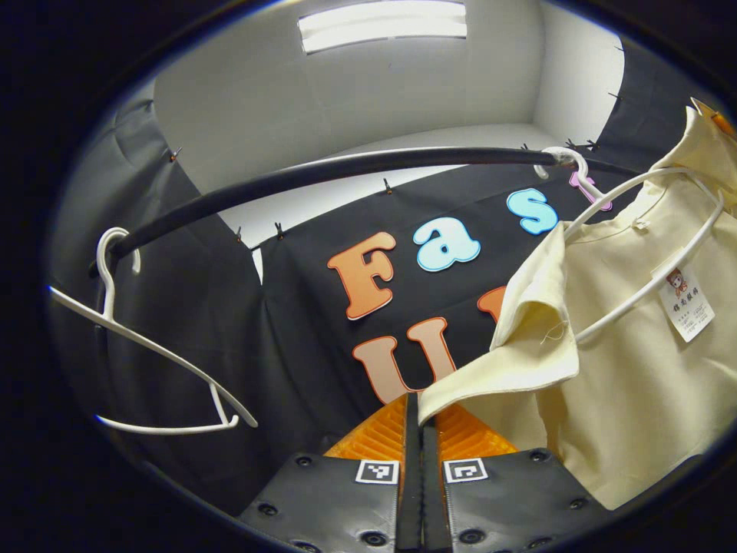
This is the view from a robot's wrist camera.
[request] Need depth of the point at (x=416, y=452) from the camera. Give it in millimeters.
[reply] Close to 74 mm.
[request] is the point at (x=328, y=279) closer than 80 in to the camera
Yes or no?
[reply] yes
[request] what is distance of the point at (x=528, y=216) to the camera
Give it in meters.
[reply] Depth: 0.762 m.
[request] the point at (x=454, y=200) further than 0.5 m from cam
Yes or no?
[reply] yes
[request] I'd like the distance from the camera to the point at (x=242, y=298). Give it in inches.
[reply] Looks like 32.2 in.
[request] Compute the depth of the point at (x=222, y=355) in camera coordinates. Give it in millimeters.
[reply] Somewhere near 575 mm.
